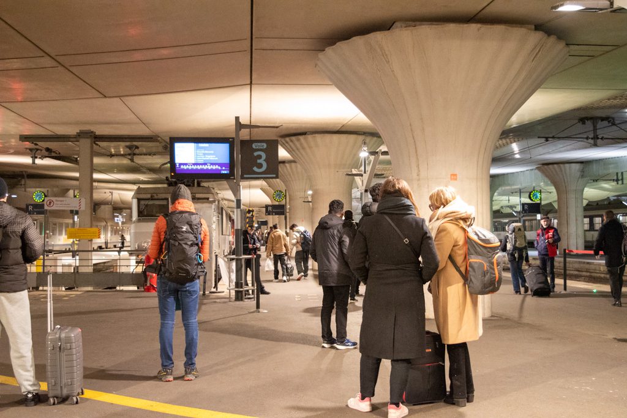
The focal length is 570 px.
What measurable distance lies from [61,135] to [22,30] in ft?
33.4

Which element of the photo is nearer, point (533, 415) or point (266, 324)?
point (533, 415)

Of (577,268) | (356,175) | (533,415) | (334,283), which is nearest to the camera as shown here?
(533,415)

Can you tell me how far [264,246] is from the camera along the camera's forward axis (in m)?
49.4

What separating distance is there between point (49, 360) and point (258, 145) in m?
7.16

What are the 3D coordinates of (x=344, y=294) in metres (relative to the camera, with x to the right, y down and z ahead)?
(0.38, 1.04, 6.94)

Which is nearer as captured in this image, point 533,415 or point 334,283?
point 533,415

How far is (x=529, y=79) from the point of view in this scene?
9.16 m

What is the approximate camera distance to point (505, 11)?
8.21 meters

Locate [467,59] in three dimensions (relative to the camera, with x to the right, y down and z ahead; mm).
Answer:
(2311, -2242, 8484)

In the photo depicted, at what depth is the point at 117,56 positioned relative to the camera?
9750 mm

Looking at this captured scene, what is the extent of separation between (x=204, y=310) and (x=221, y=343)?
3.15 metres

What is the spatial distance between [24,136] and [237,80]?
9.90 m

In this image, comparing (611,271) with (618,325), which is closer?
(618,325)

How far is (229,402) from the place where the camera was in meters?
4.88

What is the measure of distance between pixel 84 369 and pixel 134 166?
22040 millimetres

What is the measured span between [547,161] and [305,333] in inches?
948

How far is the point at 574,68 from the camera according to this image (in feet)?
37.2

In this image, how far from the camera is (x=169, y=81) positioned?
11.5 m

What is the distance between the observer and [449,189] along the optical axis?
16.0 ft

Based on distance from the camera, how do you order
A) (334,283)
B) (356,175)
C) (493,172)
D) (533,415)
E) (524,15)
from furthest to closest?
(493,172) > (356,175) > (524,15) > (334,283) > (533,415)

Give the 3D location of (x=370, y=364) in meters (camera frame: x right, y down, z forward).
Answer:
(0.45, 1.21, 4.41)

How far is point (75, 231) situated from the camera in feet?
52.7
